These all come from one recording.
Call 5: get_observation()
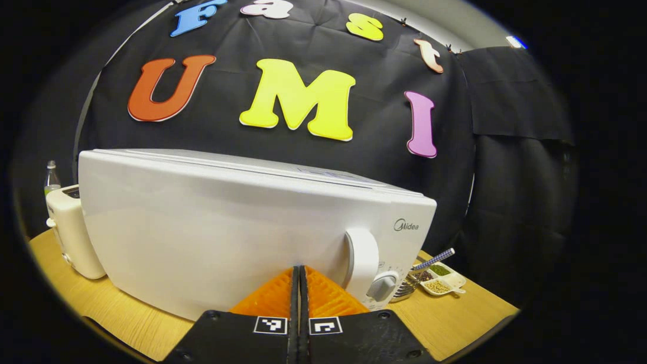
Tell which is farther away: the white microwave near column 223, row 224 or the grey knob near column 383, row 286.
The grey knob
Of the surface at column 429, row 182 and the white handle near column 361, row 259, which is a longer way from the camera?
The surface at column 429, row 182
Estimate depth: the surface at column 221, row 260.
Around 4.8 inches
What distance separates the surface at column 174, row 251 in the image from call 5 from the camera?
Around 4.3 inches
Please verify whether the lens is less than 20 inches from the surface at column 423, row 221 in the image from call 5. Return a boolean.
True
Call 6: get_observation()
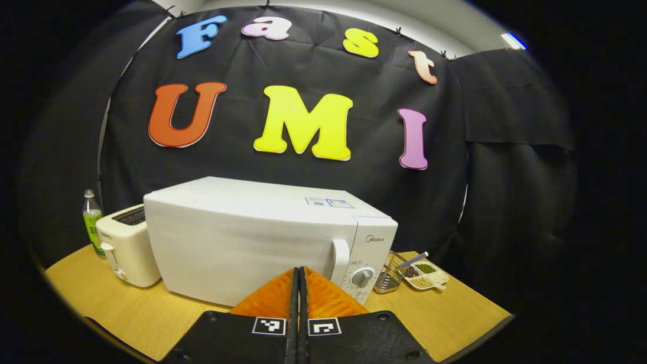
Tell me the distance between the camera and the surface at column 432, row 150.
Around 31.2 inches
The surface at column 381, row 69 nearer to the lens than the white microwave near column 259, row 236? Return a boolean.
False
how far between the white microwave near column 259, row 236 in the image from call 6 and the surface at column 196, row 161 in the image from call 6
Around 20.0 inches
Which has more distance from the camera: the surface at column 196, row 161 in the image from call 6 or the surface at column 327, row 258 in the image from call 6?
The surface at column 196, row 161 in the image from call 6
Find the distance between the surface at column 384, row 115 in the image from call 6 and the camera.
Around 29.2 inches
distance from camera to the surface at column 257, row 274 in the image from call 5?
Around 5.2 inches
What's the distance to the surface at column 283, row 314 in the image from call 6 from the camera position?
Around 3.1 inches
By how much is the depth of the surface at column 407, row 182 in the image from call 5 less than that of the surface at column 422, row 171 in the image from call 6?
5.0 inches
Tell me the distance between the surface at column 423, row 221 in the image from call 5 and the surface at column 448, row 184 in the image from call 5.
Around 27.2 inches
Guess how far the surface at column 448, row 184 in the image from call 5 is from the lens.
Around 27.8 inches
